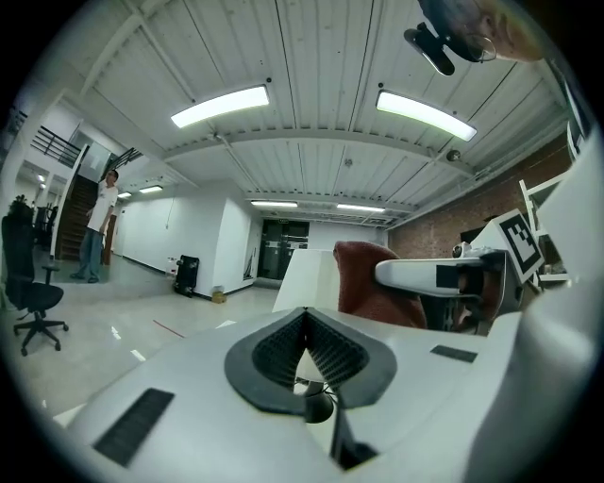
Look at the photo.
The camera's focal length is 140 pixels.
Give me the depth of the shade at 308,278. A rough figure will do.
Around 0.2 meters
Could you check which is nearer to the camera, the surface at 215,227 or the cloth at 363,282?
The cloth at 363,282
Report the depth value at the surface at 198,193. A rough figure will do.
Around 3.0 meters
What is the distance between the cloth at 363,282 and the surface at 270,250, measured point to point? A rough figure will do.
Around 4.6 meters
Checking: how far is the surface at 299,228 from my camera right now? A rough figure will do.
Around 4.6 meters
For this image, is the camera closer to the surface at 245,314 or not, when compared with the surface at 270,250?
Yes
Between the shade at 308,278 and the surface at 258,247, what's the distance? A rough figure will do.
Around 4.7 meters
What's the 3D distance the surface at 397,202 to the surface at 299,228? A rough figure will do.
Around 3.0 meters
